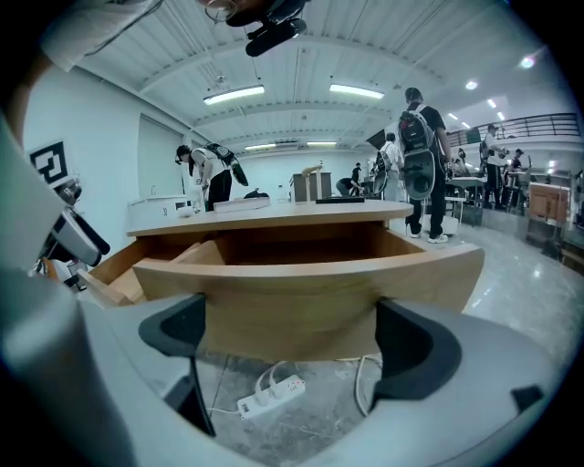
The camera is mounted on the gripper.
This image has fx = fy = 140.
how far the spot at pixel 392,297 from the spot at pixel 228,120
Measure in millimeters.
4678
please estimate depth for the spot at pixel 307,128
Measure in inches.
163.5
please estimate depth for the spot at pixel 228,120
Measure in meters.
3.067
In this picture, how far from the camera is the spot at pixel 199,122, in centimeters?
268.1
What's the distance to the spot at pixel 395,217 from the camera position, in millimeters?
203
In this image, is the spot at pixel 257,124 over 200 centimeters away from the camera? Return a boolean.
true
